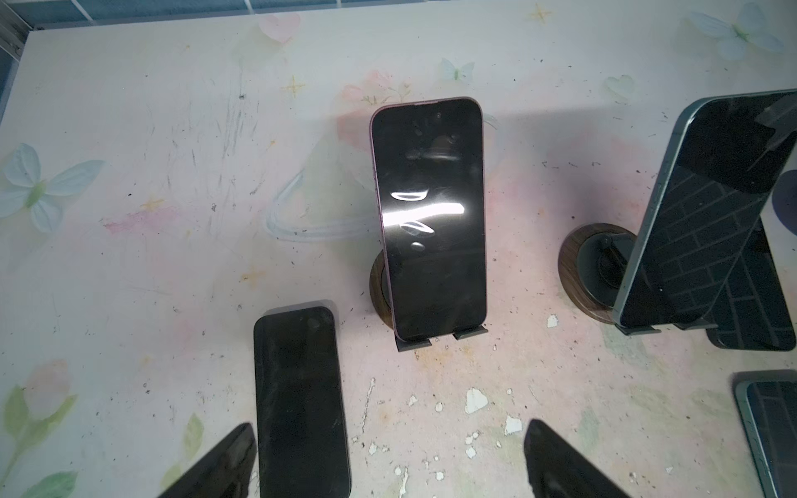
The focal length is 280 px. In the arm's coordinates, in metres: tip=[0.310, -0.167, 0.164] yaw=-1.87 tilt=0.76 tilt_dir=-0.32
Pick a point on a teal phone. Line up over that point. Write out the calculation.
Teal phone: pixel (698, 216)
Going straight down, the gripper lands at: (379, 391)
Error right in the image ≈ 0.198 m
Error up in the image ≈ 0.104 m
Image right, in the arm's axes = (cos(yaw), sin(yaw)) = (cos(-1.87), sin(-1.87)) = (-0.295, -0.956)
Image up, in the arm's axes = (-sin(yaw), cos(yaw)) = (0.956, -0.295)
Move = error right * image right + error up * image up = 0.198 * (-0.295, -0.956) + 0.104 * (0.956, -0.295) = (0.041, -0.220) m
Goal = tip + move = (0.310, -0.167) + (0.041, -0.220) = (0.351, -0.387) m
Length of the move = sqrt(0.041^2 + (-0.220)^2) = 0.224 m
Lined up already (within 0.02 m)? 0.224 >= 0.02, so no
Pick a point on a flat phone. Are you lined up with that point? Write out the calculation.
Flat phone: pixel (302, 401)
Going straight down, the gripper lands at: (379, 391)
Error right in the image ≈ -0.065 m
Error up in the image ≈ -0.006 m
Image right, in the arm's axes = (cos(yaw), sin(yaw)) = (cos(-1.87), sin(-1.87)) = (-0.295, -0.956)
Image up, in the arm's axes = (-sin(yaw), cos(yaw)) = (0.956, -0.295)
Move = error right * image right + error up * image up = -0.065 * (-0.295, -0.956) + (-0.006) * (0.956, -0.295) = (0.013, 0.064) m
Goal = tip + move = (0.310, -0.167) + (0.013, 0.064) = (0.323, -0.103) m
Length of the move = sqrt(0.013^2 + 0.064^2) = 0.065 m
Lined up (within 0.02 m)? 0.065 >= 0.02, so no
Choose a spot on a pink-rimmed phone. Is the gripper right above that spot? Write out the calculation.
Pink-rimmed phone: pixel (426, 216)
Going straight down, the gripper lands at: (379, 391)
Error right in the image ≈ 0.029 m
Error up in the image ≈ 0.107 m
Image right, in the arm's axes = (cos(yaw), sin(yaw)) = (cos(-1.87), sin(-1.87)) = (-0.295, -0.956)
Image up, in the arm's axes = (-sin(yaw), cos(yaw)) = (0.956, -0.295)
Move = error right * image right + error up * image up = 0.029 * (-0.295, -0.956) + 0.107 * (0.956, -0.295) = (0.094, -0.059) m
Goal = tip + move = (0.310, -0.167) + (0.094, -0.059) = (0.404, -0.226) m
Length of the move = sqrt(0.094^2 + (-0.059)^2) = 0.111 m
Lined up (within 0.02 m)? 0.111 >= 0.02, so no
